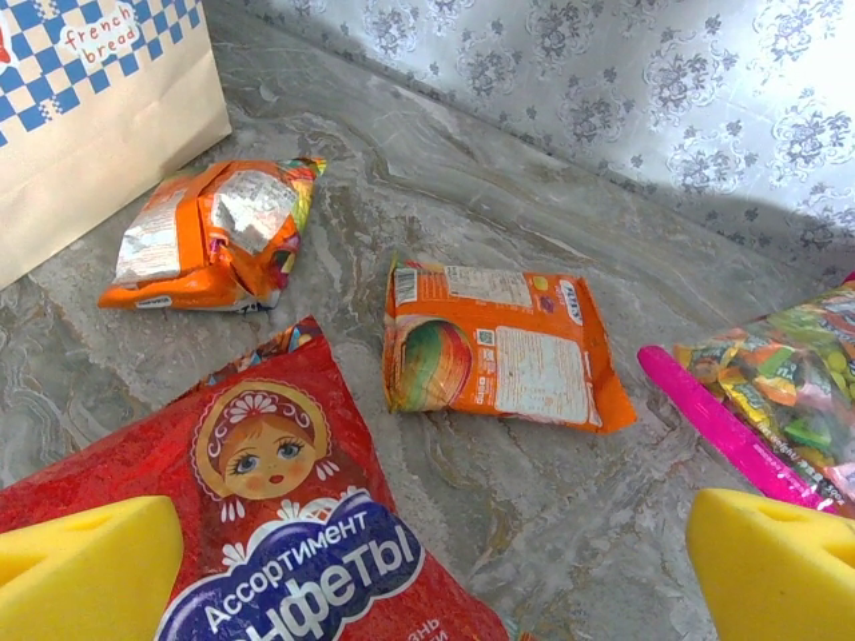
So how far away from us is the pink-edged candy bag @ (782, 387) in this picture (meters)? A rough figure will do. About 0.34 meters.
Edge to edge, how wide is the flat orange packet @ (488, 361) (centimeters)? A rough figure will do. About 16 centimeters.
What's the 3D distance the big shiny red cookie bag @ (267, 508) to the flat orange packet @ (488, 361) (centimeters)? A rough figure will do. About 15 centimeters.
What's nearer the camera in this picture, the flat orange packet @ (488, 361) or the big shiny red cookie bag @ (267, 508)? The big shiny red cookie bag.
